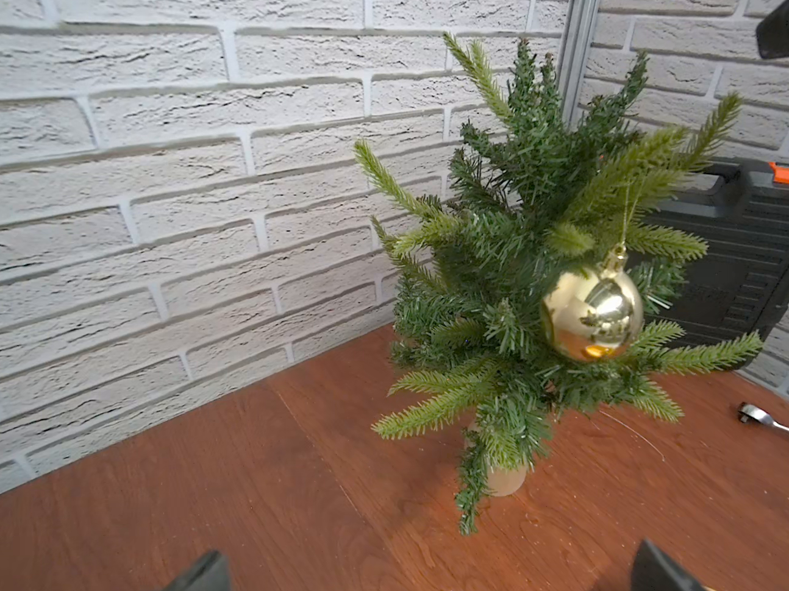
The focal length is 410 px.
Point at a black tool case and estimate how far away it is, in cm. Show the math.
Pixel: (742, 255)
Edges: (748, 159), (762, 338)
Apparent size = √((762 - 748)² + (338 - 159)²) = 180 px
Actual size ≈ 25.1 cm
Distance = focal length · actual size / apparent size = 410 · 25.1 / 180 = 57.2 cm
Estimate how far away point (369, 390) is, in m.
0.577
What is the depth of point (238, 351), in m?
0.570
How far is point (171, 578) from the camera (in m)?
0.382
